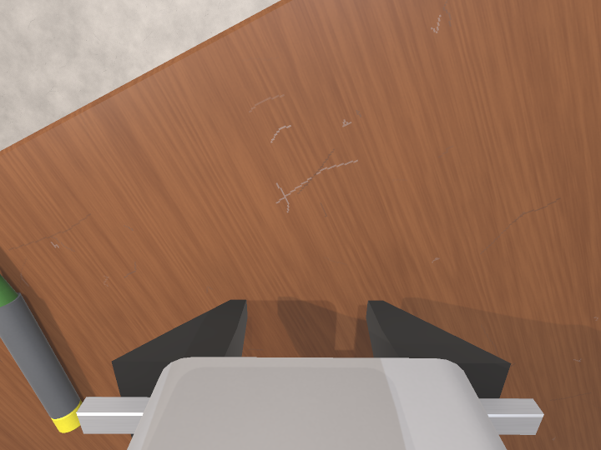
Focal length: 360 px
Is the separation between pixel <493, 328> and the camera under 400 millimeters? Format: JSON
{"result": true}

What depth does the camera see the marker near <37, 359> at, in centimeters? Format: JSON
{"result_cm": 16.2}

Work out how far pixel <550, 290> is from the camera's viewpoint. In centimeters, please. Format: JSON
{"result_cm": 16.4}

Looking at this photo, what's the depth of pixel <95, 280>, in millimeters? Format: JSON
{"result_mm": 160}

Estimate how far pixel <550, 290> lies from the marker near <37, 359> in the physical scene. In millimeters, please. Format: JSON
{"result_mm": 238}

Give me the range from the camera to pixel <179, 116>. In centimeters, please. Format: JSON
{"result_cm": 13.3}

